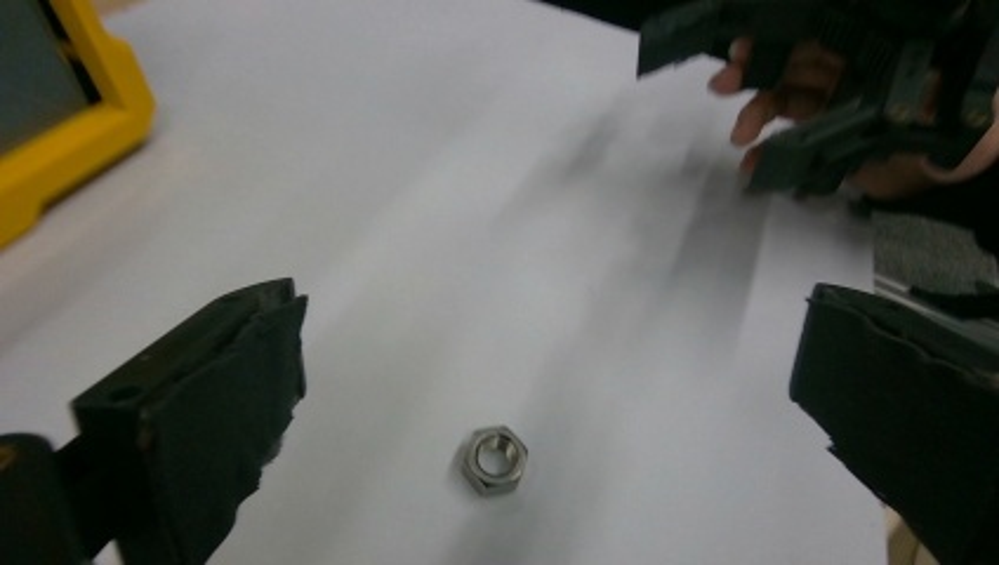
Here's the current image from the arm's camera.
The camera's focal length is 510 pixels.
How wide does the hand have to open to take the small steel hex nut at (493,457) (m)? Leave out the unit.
0.024

